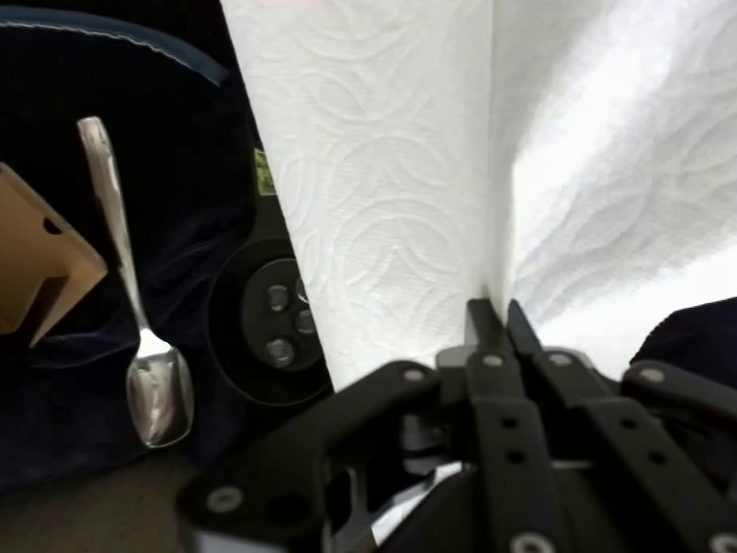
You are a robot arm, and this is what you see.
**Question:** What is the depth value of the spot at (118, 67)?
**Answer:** It's roughly 38.5 centimeters from the lens.

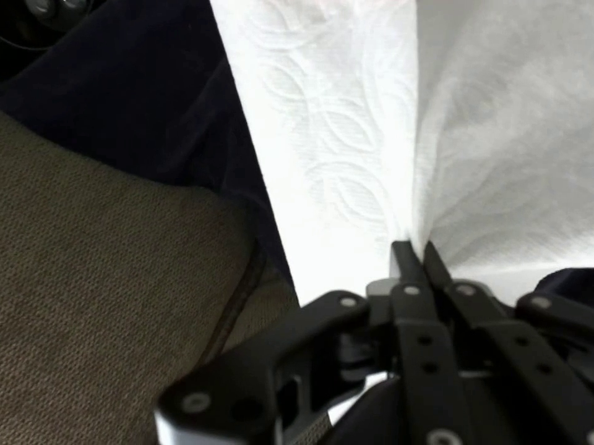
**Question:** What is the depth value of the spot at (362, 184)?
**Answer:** It's roughly 17.7 centimeters from the lens.

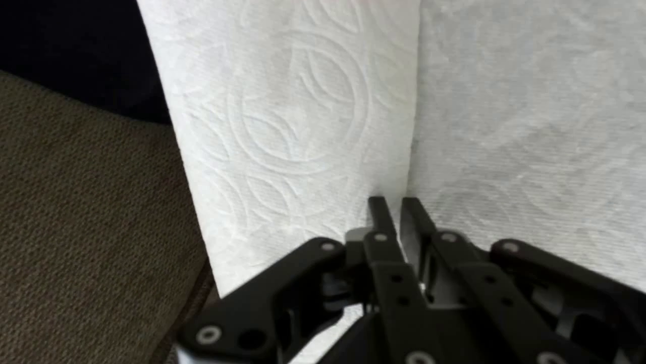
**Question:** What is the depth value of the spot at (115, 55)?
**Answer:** It's roughly 21.9 centimeters from the lens.

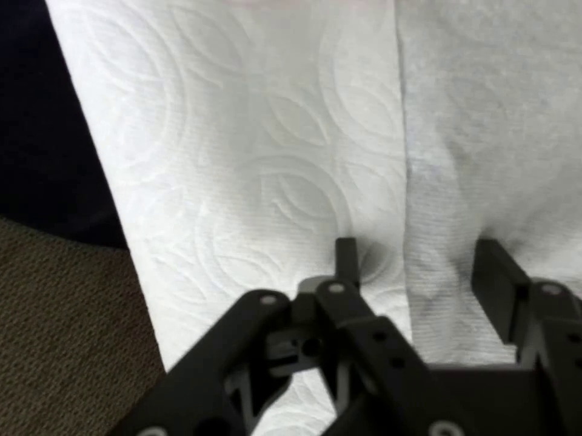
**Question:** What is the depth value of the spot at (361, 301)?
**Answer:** It's roughly 11.6 centimeters from the lens.

